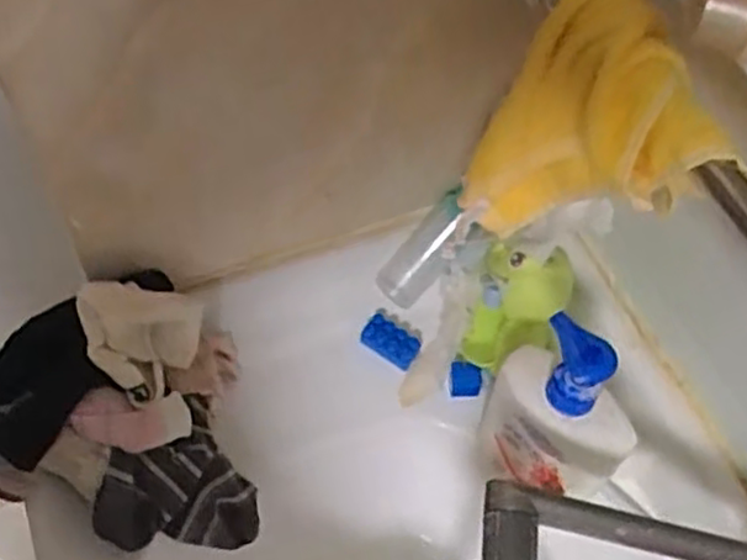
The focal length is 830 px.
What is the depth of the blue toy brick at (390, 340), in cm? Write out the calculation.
Edge pixels: (366, 321), (417, 356)
Physical size ≈ 5.1 cm
Size in the image = √((417 − 366)² + (356 − 321)²) = 62 px
Depth = focal length × physical size / size in the image = 830 × 5.1 / 62 = 68.3 cm
